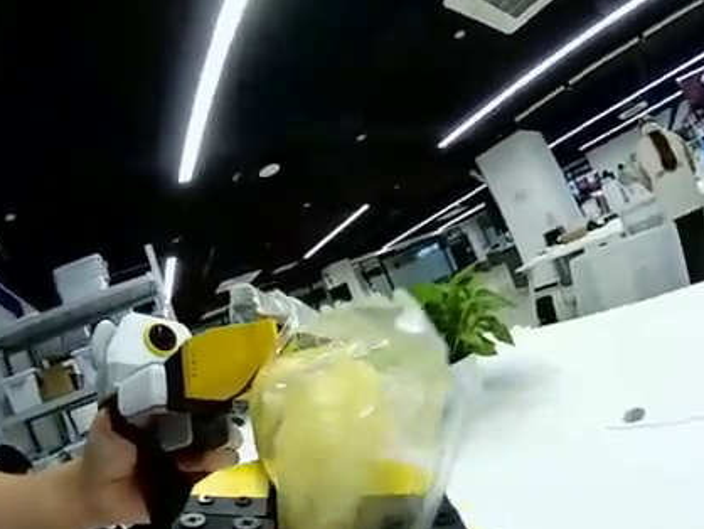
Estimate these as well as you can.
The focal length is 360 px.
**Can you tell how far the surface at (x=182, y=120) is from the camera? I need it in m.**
2.327 m

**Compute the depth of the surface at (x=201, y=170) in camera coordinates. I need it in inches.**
117.8 in

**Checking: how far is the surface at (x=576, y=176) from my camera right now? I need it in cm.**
458.9 cm

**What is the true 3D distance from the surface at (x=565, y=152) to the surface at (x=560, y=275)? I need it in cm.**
217.3 cm

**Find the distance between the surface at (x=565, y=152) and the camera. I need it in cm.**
466.3 cm

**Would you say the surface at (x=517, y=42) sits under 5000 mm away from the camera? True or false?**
true

